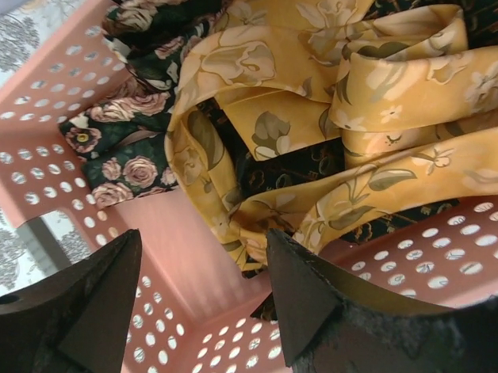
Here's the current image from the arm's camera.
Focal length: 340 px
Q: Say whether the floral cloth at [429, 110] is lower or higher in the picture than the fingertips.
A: higher
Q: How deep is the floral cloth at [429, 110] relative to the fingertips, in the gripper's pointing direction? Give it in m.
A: approximately 0.044 metres
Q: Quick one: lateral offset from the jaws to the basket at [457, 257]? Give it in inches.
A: right: 4.9 inches
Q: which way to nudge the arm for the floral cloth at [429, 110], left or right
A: right
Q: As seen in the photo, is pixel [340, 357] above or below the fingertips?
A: below
